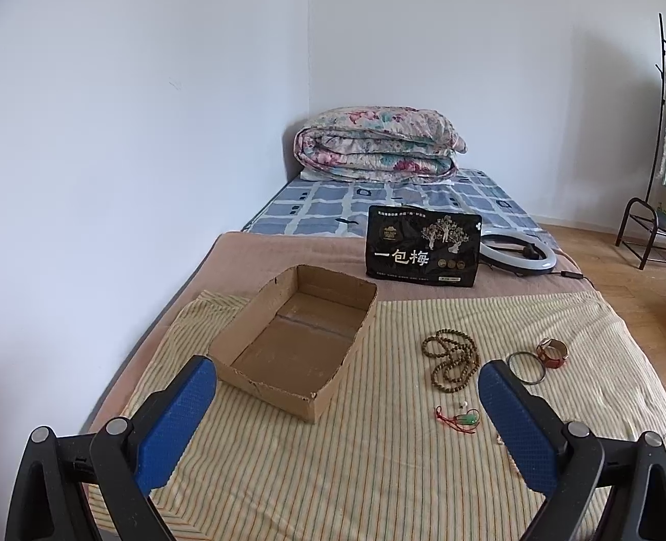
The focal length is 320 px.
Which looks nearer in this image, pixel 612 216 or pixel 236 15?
pixel 236 15

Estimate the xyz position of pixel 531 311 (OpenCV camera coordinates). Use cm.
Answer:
(39.7, 8.2, 54.1)

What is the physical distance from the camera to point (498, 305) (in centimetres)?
56.3

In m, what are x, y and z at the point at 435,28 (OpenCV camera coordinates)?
(0.549, -1.329, 1.293)

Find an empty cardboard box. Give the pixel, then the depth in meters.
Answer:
[295,339], 0.500 meters

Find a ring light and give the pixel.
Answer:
(518, 253)

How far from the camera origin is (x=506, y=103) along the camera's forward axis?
1.445m

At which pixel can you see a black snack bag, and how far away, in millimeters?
(423,249), 626 millimeters

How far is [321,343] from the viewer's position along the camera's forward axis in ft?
1.614

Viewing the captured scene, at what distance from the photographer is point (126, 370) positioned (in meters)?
0.428

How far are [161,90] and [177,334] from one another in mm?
467

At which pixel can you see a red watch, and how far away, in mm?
(552, 352), 441 mm

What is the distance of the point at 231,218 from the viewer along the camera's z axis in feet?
2.891

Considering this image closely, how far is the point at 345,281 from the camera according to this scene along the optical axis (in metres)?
0.558

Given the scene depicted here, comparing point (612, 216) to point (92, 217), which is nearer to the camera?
point (92, 217)

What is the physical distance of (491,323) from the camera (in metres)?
0.521

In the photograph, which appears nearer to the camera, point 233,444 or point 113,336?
point 233,444

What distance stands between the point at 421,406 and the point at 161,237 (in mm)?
553

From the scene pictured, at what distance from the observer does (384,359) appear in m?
0.466

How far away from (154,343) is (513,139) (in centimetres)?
197.2

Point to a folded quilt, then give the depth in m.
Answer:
(377, 144), 1.273 m

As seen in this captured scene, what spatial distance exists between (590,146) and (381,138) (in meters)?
1.500

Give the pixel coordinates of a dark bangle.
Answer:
[527, 367]
